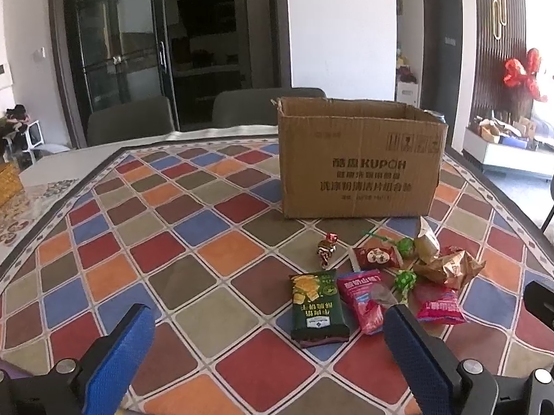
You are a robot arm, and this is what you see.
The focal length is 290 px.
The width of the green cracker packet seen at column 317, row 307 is 4.7 centimetres.
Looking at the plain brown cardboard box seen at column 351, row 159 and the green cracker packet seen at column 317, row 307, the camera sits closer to the green cracker packet.
